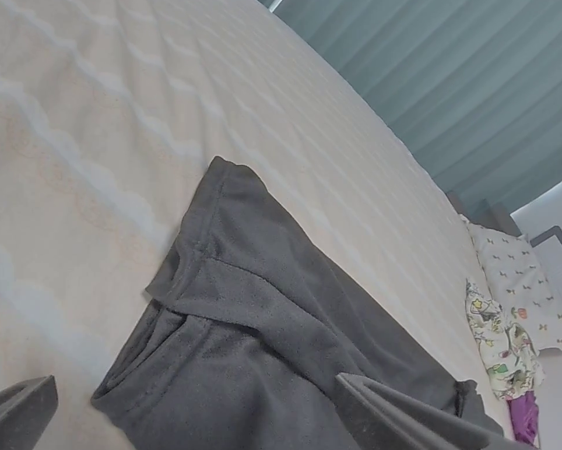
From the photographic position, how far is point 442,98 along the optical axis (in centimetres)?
150.7

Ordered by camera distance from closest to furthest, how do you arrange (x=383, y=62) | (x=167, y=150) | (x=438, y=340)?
1. (x=167, y=150)
2. (x=438, y=340)
3. (x=383, y=62)

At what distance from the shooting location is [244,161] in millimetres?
267

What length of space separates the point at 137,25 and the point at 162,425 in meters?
0.365

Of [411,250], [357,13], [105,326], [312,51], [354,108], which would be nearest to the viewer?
[105,326]

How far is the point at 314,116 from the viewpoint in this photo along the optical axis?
0.520 m

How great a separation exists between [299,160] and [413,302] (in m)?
0.240

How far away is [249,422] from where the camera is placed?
129 mm

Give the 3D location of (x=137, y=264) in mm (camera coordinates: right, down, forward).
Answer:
(-71, 20, 139)

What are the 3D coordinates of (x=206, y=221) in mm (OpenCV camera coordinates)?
(-44, -2, 177)

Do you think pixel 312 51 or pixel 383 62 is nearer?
pixel 312 51

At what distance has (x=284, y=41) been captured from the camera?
809 mm

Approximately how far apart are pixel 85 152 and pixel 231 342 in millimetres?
135

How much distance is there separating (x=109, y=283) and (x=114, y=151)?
0.291ft

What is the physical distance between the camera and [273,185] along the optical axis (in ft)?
0.926

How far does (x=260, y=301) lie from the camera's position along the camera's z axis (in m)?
0.171

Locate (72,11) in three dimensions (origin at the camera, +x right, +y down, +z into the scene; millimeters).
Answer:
(-186, -216, 210)

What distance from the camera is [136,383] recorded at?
101mm

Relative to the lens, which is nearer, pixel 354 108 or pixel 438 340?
pixel 438 340

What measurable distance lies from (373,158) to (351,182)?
0.263m

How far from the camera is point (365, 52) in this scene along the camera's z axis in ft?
4.709

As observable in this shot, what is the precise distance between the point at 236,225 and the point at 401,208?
50.2 centimetres

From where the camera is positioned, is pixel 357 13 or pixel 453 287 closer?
pixel 453 287
